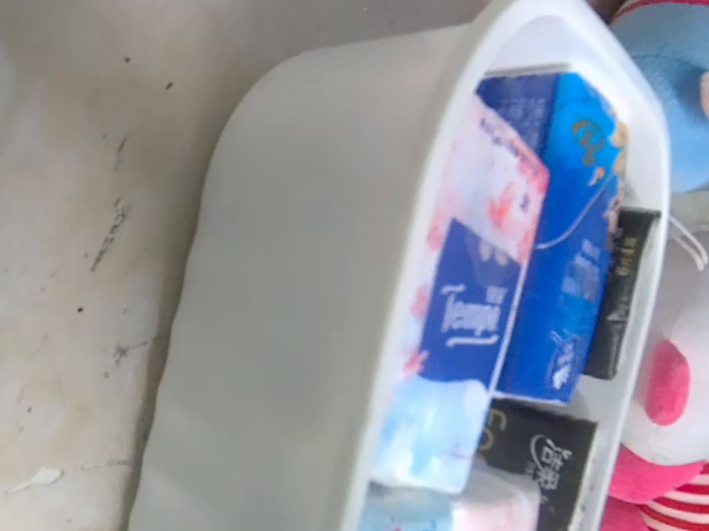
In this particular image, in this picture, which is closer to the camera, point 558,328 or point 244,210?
point 244,210

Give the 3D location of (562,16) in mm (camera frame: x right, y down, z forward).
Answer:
(38, -47, 156)

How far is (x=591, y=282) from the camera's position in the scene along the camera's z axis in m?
0.20

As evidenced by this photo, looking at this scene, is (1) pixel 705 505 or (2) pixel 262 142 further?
(1) pixel 705 505

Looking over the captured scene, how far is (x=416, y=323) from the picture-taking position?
137mm

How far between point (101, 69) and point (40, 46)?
0.052ft

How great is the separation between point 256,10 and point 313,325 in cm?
8.5

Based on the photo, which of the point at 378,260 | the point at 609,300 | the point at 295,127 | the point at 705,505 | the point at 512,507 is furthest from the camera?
the point at 705,505

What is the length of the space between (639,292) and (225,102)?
0.453 feet

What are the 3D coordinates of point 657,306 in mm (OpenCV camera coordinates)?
(141, 19, 404)

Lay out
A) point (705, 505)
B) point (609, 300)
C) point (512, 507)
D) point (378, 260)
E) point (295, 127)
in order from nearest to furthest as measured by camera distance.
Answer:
point (378, 260)
point (295, 127)
point (512, 507)
point (609, 300)
point (705, 505)

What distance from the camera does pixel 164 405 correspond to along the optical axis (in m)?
0.16

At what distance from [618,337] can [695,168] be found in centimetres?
14.1

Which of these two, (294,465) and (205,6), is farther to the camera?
(205,6)

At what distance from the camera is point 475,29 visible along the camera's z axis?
0.438ft

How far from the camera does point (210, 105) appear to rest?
16.6cm

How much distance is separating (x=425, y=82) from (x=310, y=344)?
49 mm

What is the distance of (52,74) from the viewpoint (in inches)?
4.99

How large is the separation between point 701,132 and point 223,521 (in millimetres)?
267

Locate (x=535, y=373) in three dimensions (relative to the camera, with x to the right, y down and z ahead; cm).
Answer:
(4.0, 2.4, 18.6)

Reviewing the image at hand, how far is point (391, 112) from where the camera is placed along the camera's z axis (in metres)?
0.13

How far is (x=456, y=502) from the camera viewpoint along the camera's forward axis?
167mm

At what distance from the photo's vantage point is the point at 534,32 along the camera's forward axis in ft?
0.52
